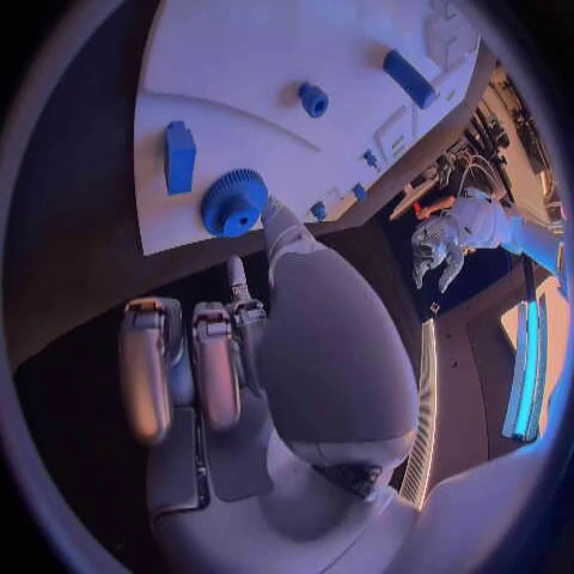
Of the two, the gear at (x=233, y=201) and the blue block at (x=181, y=157), the one nearest the camera is the blue block.
Of the two, the spot at (x=246, y=183) and the spot at (x=319, y=165), the one nearest the camera is the spot at (x=246, y=183).
Of the two, the spot at (x=382, y=175) and the spot at (x=206, y=203), the one nearest the camera is the spot at (x=206, y=203).
Of the two, the spot at (x=348, y=120) and the spot at (x=191, y=160), the one nearest the camera is the spot at (x=191, y=160).
Along the camera's viewing axis, the spot at (x=219, y=164) is 9.5 cm out.
Measured point to point, the gear at (x=233, y=201) and the blue block at (x=181, y=157) are 6.2 cm apart.
Measured point to point, the spot at (x=191, y=160) and the spot at (x=246, y=183) are 5.8 cm apart.
The estimated distance from the spot at (x=348, y=120) to the spot at (x=319, y=165) is 5.3 cm.
